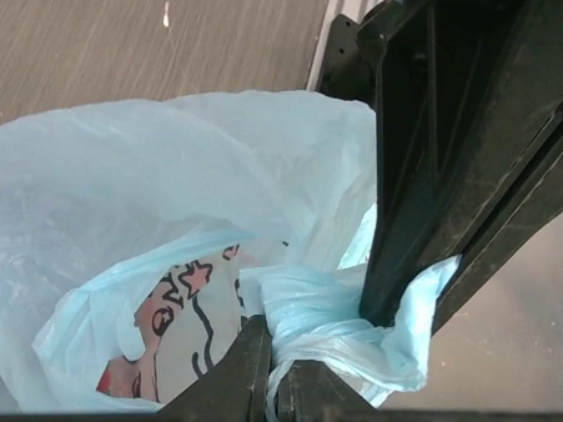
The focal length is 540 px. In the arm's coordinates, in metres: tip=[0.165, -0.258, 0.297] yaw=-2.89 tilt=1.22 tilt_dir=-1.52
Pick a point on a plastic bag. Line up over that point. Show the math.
Plastic bag: at (120, 189)
Going straight down, the gripper lands at: (269, 325)
Gap right in the picture ≈ -0.022 m
Gap up in the picture ≈ 0.083 m
Picture right, in the arm's axes = (cos(yaw), sin(yaw)) = (cos(-2.89), sin(-2.89)) = (-0.969, -0.249)
Picture up, in the arm's axes = (-sin(yaw), cos(yaw)) = (0.249, -0.969)
Move = gap right * picture right + gap up * picture up = -0.022 * (-0.969, -0.249) + 0.083 * (0.249, -0.969) = (0.042, -0.075) m
New position = tip + move = (0.165, -0.258) + (0.042, -0.075) = (0.207, -0.333) m
Distance to move = sqrt(0.042^2 + (-0.075)^2) = 0.086 m
Already lined up (within 0.02 m)? 0.086 >= 0.02, so no
